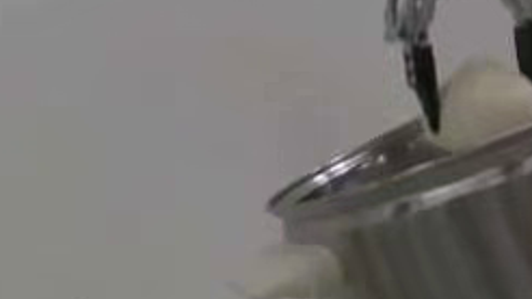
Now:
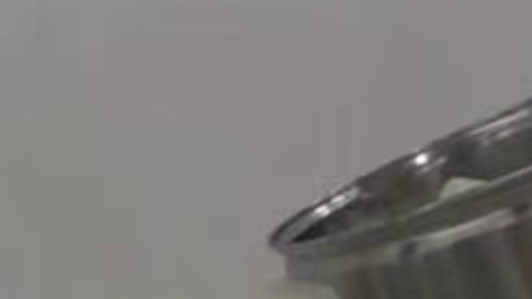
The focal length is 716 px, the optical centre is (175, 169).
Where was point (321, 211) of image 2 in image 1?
[319, 179]
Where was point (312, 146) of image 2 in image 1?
[312, 119]
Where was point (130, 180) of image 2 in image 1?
[133, 152]
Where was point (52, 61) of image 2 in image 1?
[56, 34]
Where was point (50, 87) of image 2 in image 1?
[54, 59]
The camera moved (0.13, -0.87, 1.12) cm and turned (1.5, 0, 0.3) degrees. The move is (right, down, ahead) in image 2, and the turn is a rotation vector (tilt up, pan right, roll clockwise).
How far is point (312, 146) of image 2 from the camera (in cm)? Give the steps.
Same point in image 1: (312, 119)
Lens distortion: small
Corrected for the turn = (312, 119) rotated by (-1.5, 0, -0.3) degrees = (312, 137)
Shift in y = 137 - 146 = -9 px, too small to triangulate
Depth ≈ 69.4 cm
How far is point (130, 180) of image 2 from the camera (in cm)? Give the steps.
Same point in image 1: (133, 152)
Lens distortion: small
Corrected for the turn = (133, 152) rotated by (-1.5, 0, -0.3) degrees = (133, 171)
Shift in y = 171 - 180 = -9 px, too small to triangulate
Depth ≈ 66.1 cm
